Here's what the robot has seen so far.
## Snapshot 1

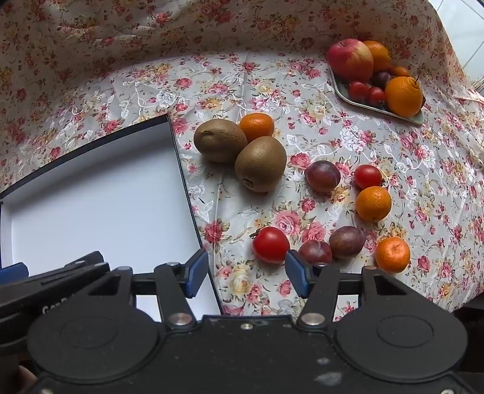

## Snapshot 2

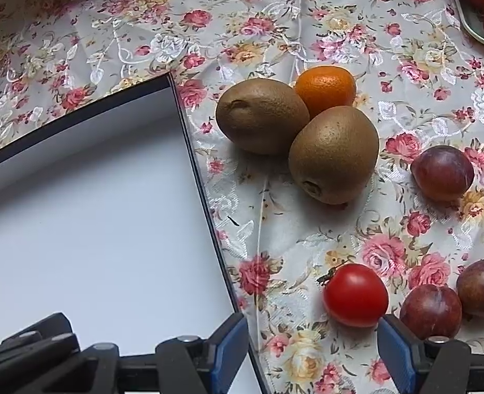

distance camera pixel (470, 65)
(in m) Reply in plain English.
Approximately 0.257m.
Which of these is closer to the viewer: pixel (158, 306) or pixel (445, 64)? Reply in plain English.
I'd say pixel (158, 306).
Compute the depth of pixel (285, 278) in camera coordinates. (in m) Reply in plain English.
0.217m from the camera.
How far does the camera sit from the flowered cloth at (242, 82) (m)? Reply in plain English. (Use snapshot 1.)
Maybe 0.288m.
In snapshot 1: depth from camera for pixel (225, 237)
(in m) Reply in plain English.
It's about 0.222m away.
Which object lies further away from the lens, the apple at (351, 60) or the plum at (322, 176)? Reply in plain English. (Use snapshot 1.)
The more distant is the apple.
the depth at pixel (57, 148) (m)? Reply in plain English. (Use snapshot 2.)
About 0.257m.
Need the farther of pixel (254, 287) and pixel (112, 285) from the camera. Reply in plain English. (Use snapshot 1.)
I think pixel (254, 287).
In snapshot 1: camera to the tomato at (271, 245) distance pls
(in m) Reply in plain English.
Roughly 0.199m from the viewpoint.
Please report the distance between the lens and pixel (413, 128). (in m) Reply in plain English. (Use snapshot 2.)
I'd say 0.242m.
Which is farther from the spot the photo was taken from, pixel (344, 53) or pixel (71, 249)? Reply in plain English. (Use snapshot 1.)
My answer is pixel (344, 53).
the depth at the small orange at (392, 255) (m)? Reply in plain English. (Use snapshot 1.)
Approximately 0.195m.
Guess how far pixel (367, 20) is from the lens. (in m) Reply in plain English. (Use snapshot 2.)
I'd estimate 0.285m.
